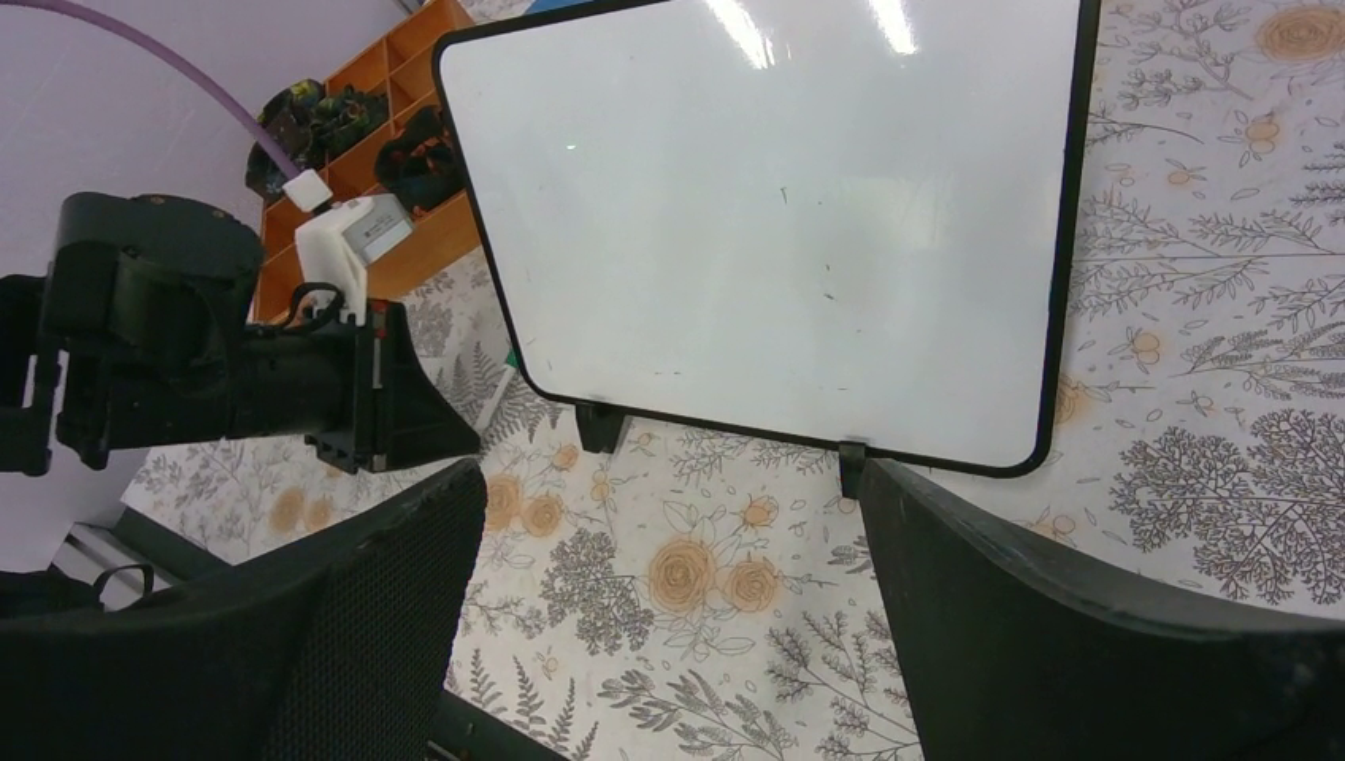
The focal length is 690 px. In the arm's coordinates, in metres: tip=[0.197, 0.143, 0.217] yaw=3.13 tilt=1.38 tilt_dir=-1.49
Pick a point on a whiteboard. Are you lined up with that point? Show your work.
Whiteboard: pixel (773, 173)
Spot straight below the gripper: (879, 621)
Gap right in the picture ≈ 0.006 m (measured parallel to the ground, though from here the point appears left of the landing spot)
Gap up in the picture ≈ 0.158 m
Picture right, in the arm's axes = (cos(yaw), sin(yaw)) = (cos(3.13), sin(3.13)) = (-1.000, 0.012)
Picture up, in the arm's axes = (-sin(yaw), cos(yaw)) = (-0.012, -1.000)
Move = gap right · picture right + gap up · picture up = 0.006 · (-1.000, 0.012) + 0.158 · (-0.012, -1.000) = (-0.008, -0.158) m
Target = tip + move = (0.197, 0.143) + (-0.008, -0.158) = (0.189, -0.015) m
Length of the move = √((-0.008)² + (-0.158)²) = 0.158 m
Lined up (within 0.02 m)? 0.158 ≥ 0.02, so no
